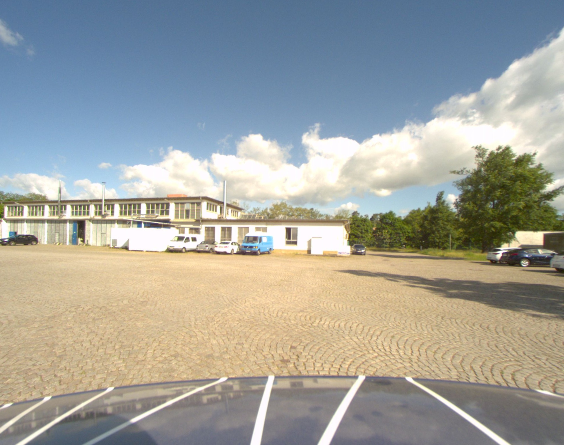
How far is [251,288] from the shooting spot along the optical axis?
895 centimetres

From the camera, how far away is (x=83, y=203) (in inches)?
1657

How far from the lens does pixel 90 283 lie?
8821 mm

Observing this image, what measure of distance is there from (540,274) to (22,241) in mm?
56984

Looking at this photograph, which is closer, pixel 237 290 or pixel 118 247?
pixel 237 290

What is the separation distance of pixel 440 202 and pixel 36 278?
66.7 m

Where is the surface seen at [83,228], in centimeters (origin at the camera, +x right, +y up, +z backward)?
(-3496, -113, -4555)

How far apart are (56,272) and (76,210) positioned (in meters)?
39.3

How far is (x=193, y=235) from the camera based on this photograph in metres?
30.8

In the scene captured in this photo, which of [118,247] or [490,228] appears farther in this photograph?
[118,247]

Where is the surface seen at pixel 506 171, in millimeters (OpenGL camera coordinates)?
(21652, 4861, -27256)

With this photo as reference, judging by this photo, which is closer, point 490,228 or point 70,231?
point 490,228

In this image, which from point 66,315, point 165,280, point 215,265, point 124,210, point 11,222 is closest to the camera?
point 66,315

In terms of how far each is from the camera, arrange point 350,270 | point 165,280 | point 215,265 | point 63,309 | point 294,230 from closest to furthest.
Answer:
1. point 63,309
2. point 165,280
3. point 215,265
4. point 350,270
5. point 294,230

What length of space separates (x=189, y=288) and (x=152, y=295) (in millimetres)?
1393

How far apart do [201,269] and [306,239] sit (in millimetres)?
19712

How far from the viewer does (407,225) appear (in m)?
76.5

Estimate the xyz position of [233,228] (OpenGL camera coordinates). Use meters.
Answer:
(-6.39, -0.91, -34.83)

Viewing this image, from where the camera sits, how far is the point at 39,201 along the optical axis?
44.0 m

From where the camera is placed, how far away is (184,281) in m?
9.70

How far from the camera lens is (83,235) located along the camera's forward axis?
44.6 meters

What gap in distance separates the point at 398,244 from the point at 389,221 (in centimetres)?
719

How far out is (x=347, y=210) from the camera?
266ft
